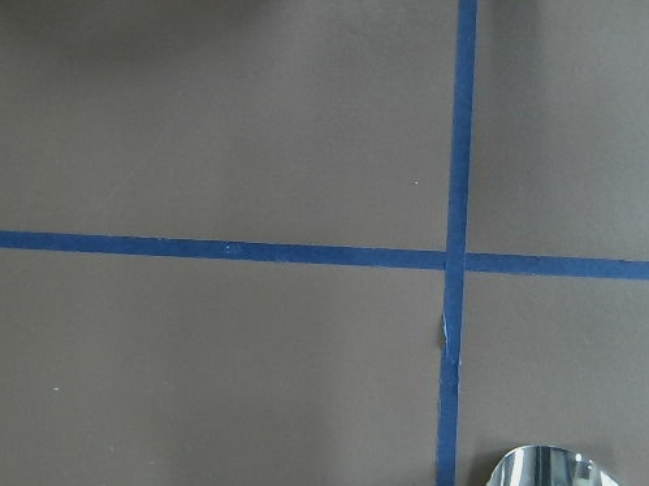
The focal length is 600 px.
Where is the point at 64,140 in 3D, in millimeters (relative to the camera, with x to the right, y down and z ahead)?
(-145, -57, 337)

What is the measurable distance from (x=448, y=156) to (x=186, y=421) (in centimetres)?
20.1

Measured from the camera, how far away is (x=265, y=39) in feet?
1.089

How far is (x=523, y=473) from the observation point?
0.303 meters

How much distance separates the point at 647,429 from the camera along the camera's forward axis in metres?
0.309

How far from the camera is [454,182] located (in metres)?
0.321

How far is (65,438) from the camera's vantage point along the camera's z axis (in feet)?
1.080

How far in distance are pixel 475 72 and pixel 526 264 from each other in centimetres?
10.6

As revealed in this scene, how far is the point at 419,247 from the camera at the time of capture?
32.1 cm

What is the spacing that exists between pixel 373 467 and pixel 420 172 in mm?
159

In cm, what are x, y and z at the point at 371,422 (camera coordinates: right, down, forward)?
(2.5, 9.6, 31.8)

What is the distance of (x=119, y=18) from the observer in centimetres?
33.8

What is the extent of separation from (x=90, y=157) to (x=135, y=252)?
0.059 metres

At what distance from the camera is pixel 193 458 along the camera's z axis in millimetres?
324

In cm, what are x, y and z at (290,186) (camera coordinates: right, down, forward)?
(-1.8, -3.1, 32.7)

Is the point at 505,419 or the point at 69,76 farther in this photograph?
the point at 69,76

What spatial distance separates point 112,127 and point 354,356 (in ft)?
0.603

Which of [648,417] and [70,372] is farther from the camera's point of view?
[70,372]

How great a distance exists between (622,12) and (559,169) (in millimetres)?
90

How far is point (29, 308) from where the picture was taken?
0.334 meters
